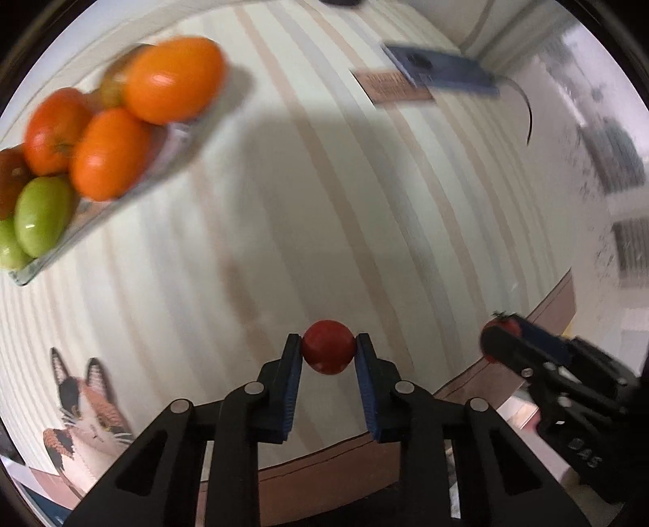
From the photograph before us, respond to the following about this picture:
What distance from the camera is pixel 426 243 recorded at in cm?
16.8

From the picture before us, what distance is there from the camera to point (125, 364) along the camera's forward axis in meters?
0.127

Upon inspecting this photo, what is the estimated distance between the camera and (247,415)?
6.4cm

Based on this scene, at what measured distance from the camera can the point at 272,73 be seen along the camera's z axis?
0.152m

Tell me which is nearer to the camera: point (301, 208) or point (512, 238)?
point (301, 208)

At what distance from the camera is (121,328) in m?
0.128

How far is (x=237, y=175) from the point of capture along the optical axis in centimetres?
14.6

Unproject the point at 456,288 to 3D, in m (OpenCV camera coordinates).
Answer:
(0.100, 0.010, 0.172)

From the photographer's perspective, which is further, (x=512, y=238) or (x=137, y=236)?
(x=512, y=238)

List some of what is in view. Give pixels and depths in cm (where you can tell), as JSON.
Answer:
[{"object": "cable", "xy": [531, 121]}, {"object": "striped tablecloth", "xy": [283, 202], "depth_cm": 15.1}, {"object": "glass dish", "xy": [41, 266]}, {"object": "small red tomato", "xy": [327, 352], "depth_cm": 10.7}]

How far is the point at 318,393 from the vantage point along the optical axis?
15.1cm

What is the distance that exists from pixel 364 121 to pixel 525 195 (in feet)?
0.639

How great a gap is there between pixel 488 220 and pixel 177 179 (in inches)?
9.83

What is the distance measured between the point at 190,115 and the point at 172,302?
4.39 inches

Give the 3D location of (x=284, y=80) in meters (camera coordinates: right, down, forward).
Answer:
(-0.033, -0.158, 0.153)

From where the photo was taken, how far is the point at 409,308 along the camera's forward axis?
0.164 meters

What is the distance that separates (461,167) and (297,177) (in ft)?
0.470
